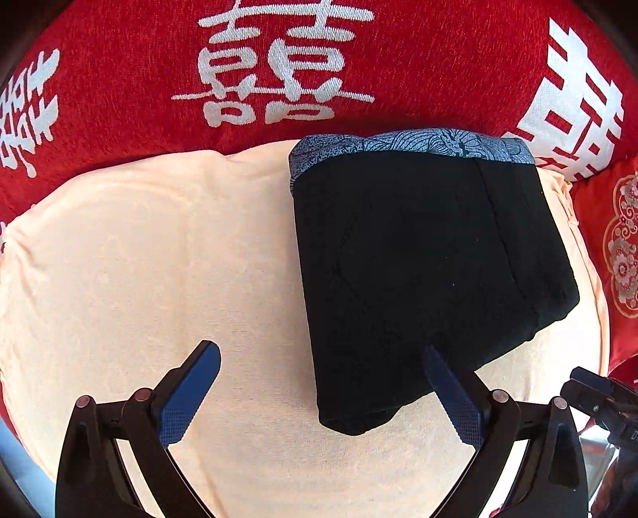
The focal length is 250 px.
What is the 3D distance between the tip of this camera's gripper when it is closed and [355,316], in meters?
0.022

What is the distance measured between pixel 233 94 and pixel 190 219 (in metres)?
0.130

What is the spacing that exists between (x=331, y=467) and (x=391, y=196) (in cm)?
20.8

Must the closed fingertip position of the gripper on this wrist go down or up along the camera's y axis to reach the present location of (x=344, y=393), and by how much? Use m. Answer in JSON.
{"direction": "down", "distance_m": 0.033}

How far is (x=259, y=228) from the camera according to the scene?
0.210 meters

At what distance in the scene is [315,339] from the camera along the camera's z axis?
0.138m

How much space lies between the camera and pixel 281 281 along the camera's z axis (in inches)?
7.80

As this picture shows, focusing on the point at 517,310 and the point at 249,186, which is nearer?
the point at 517,310

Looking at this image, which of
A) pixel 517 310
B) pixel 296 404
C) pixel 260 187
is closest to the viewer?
pixel 517 310

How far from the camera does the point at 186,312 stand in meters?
0.191

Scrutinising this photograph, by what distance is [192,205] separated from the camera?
21.7cm

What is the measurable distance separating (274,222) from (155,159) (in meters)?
0.175

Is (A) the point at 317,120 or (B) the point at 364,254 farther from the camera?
(A) the point at 317,120

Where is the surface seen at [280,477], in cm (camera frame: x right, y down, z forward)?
(-3.2, 16.8, 14.6)

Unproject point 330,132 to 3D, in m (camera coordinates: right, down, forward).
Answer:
(0.011, -0.143, 0.225)

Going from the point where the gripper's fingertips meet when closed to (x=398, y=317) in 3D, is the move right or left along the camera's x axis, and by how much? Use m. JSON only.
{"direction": "right", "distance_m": 0.044}

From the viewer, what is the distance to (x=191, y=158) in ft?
0.735

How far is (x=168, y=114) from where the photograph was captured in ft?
0.587

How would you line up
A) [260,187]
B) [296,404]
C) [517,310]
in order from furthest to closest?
[260,187] → [296,404] → [517,310]

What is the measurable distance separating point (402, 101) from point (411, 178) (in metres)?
0.104

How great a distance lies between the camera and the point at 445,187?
154mm

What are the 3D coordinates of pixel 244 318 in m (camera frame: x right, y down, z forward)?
(-0.061, 0.038, 0.190)

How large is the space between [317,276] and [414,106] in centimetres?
19.6

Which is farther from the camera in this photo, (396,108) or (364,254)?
(396,108)

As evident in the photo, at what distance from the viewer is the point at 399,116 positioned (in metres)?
0.202

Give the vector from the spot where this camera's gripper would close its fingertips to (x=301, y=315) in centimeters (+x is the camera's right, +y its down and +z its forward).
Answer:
(-1.4, 0.0, 6.0)

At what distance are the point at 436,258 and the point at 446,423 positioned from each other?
14.8 cm
